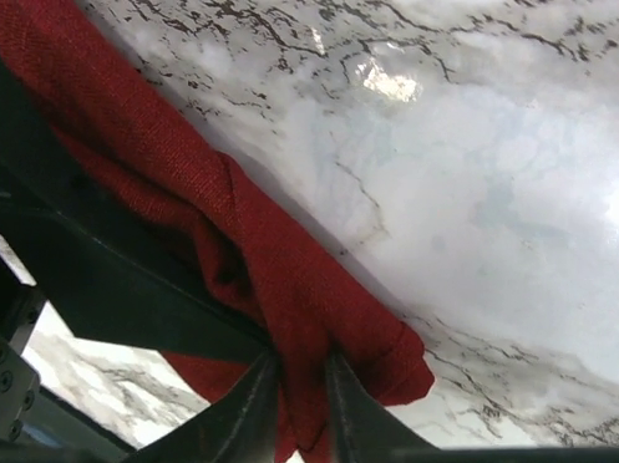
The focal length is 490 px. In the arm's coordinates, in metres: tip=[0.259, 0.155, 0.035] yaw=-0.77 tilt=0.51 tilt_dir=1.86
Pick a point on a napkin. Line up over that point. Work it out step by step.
Napkin: pixel (294, 286)
Going straight down, the gripper lands at: (301, 365)
Gap right in the image ~ -0.003 m
Gap up in the image ~ 0.025 m
Image right, in the arm's axes = (cos(yaw), sin(yaw)) = (cos(-0.77), sin(-0.77)) = (0.718, -0.696)
Image up, in the arm's axes = (-sin(yaw), cos(yaw)) = (0.696, 0.718)
Move = gap right * image right + gap up * image up = -0.003 * (0.718, -0.696) + 0.025 * (0.696, 0.718) = (0.015, 0.020) m
Goal = tip + move = (0.259, 0.155) + (0.015, 0.020) = (0.274, 0.175) m
Distance to move = sqrt(0.015**2 + 0.020**2) = 0.025 m
Already lined up (within 0.02 m)? 0.025 >= 0.02, so no
